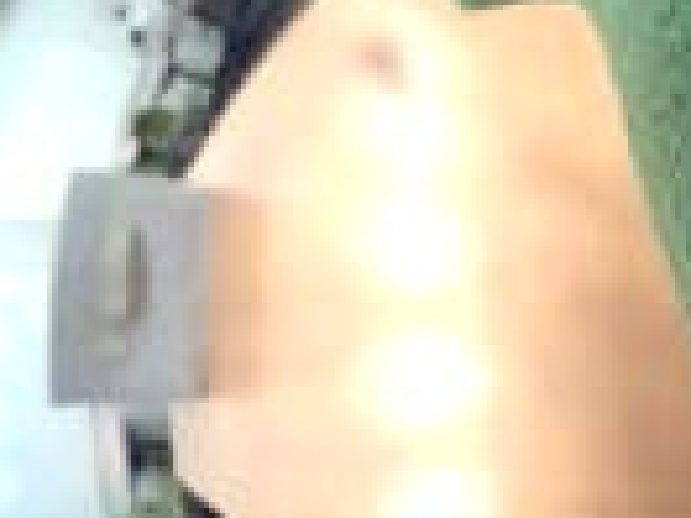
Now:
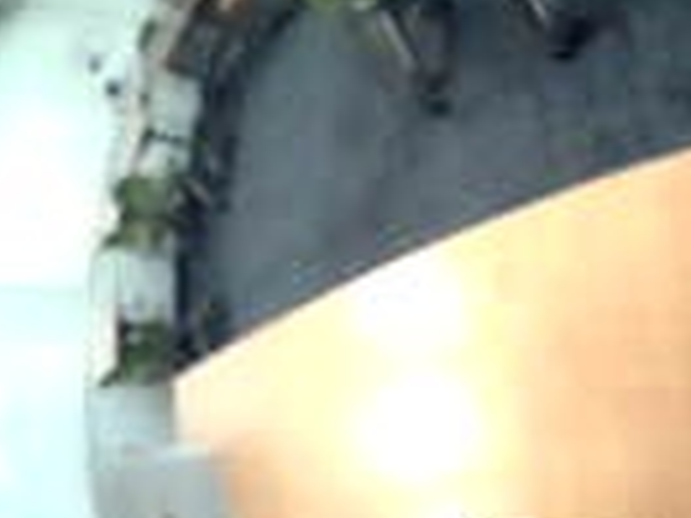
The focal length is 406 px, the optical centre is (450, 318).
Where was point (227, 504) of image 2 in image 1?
[206, 253]
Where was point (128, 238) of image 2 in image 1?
[145, 172]
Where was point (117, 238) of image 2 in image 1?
[135, 171]
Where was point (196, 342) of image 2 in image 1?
hidden
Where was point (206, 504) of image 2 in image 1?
[182, 245]
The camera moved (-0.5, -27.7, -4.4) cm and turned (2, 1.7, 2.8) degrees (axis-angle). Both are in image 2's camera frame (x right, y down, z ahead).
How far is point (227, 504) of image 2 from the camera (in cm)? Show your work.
Same point in image 1: (206, 253)
Lens distortion: too large to triangulate
Depth ≈ 43.5 cm
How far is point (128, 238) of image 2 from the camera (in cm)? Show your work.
Same point in image 1: (145, 172)
Lens distortion: too large to triangulate
Depth ≈ 229.8 cm
